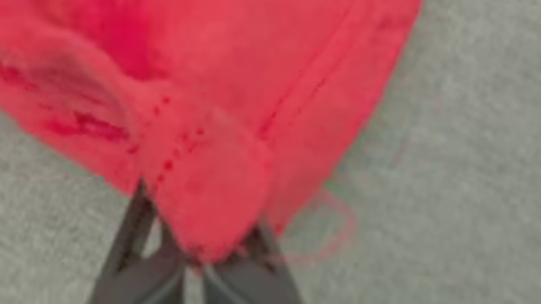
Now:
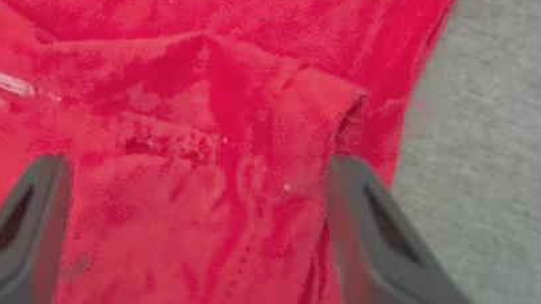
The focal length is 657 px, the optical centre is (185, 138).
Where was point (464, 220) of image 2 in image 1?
out of view
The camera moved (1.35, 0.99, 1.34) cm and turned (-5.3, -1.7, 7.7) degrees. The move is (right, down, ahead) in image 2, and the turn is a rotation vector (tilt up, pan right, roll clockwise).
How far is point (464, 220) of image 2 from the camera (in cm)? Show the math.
In image 1: out of view, so can't triangulate
Estimated depth ≈ 13.7 cm
